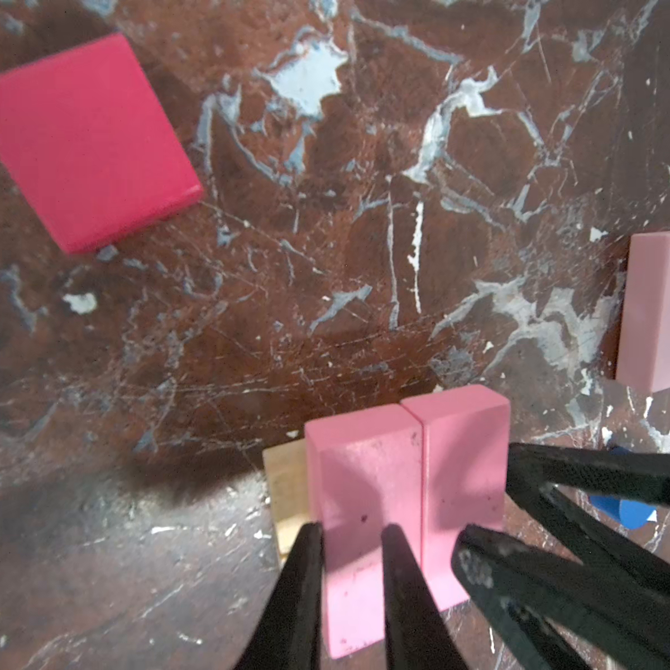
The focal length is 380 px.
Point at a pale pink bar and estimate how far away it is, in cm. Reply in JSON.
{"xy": [365, 448], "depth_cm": 9.3}
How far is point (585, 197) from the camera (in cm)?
14.1
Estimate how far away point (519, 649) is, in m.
0.091
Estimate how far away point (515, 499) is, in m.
0.123
